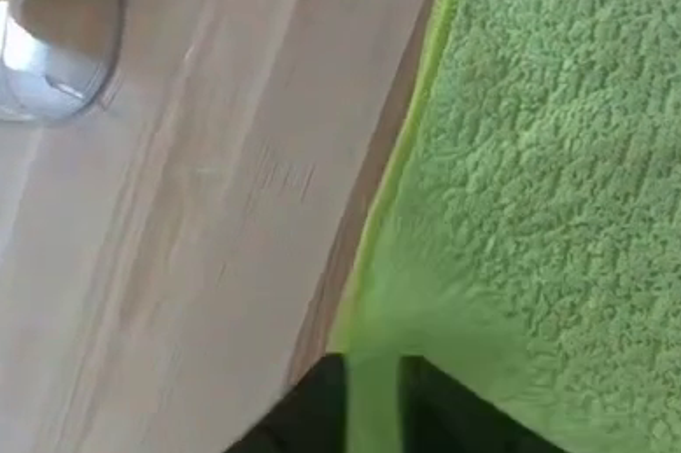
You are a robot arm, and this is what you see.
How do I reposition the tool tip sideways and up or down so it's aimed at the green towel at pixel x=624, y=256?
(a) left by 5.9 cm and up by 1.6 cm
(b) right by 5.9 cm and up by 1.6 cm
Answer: (b) right by 5.9 cm and up by 1.6 cm
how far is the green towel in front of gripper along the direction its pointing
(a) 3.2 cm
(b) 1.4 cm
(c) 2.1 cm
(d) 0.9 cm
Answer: (a) 3.2 cm
